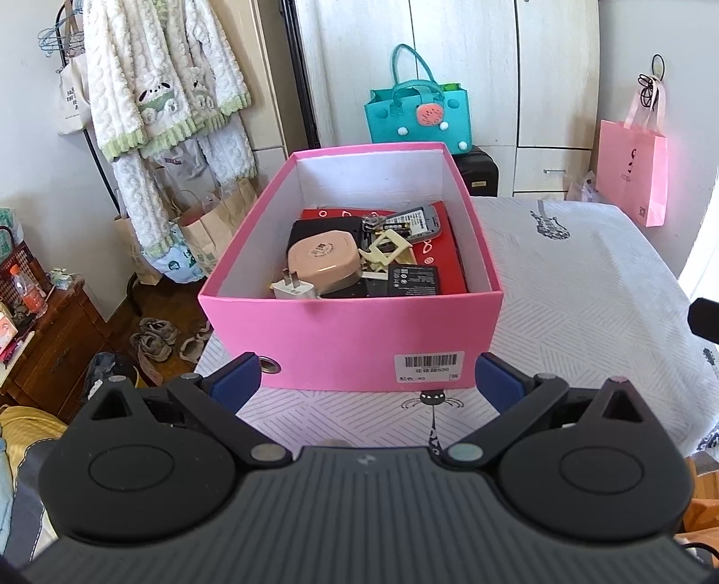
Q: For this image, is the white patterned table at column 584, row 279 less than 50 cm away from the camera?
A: Yes.
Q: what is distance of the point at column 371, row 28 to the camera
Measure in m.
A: 0.87 m.
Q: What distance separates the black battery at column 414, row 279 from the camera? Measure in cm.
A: 32 cm.
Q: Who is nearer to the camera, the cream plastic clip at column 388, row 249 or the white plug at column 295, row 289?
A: The white plug.
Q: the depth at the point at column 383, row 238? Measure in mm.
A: 375 mm.
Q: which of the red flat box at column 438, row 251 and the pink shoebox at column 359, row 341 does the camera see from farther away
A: The red flat box.
